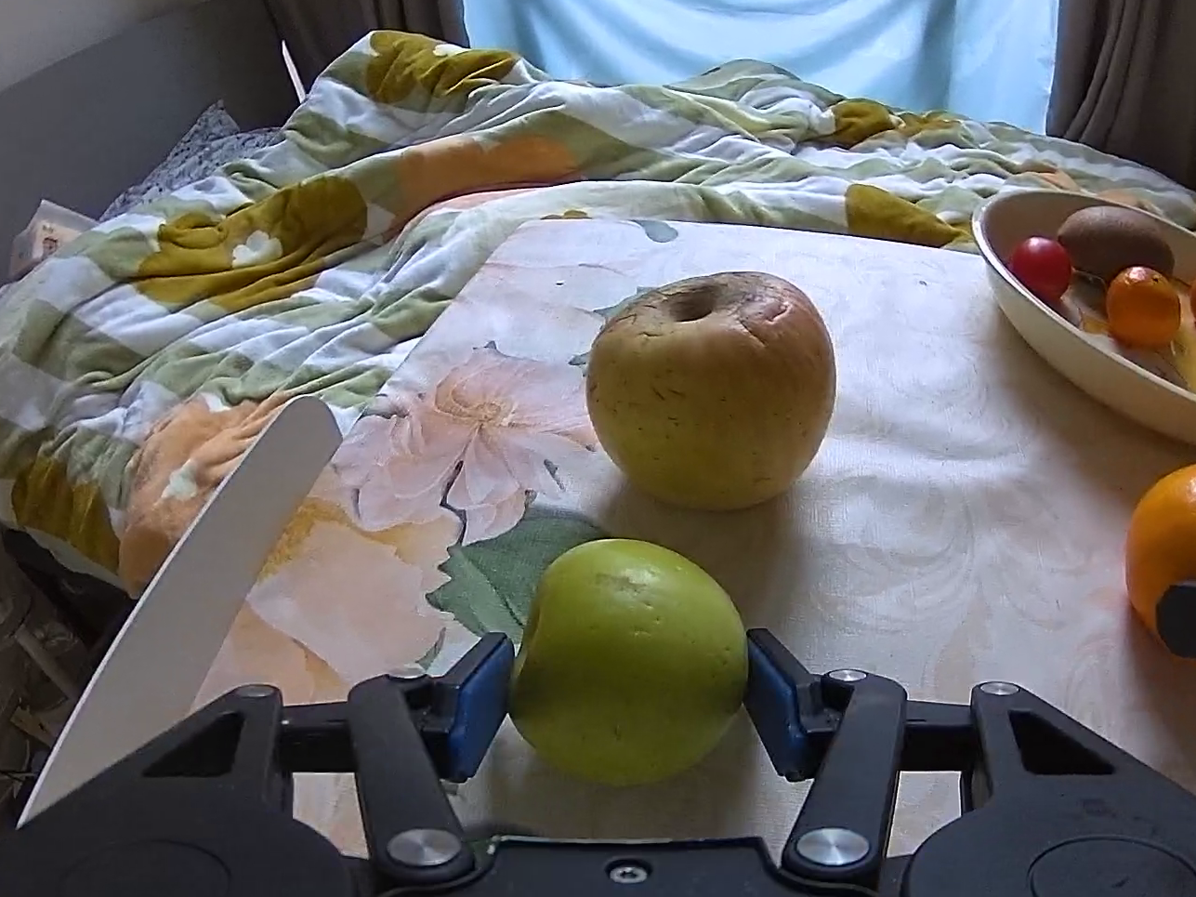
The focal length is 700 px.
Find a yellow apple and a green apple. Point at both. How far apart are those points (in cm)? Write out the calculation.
Yellow apple: pixel (712, 375), depth ≈ 16.4 cm
Green apple: pixel (629, 669), depth ≈ 11.9 cm
Offset in the image plane ≈ 6.2 cm
Depth offset = 16.4 - 11.9 = 4.5 cm
Straight-line distance = √(offset in the image plane² + depth offset²) = √(6.2² + 4.5²) = 7.7 cm
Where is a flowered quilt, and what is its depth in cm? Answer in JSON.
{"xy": [294, 270], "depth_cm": 74.5}
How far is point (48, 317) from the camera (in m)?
0.566
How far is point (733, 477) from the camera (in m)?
0.176
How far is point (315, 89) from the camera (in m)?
0.853
